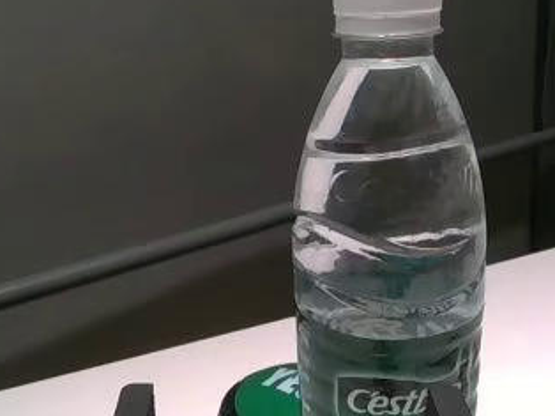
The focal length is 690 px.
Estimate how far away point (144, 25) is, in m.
0.87
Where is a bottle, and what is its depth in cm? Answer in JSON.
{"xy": [391, 234], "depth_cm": 20.7}
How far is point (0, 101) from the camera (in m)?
0.80
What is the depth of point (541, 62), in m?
1.28
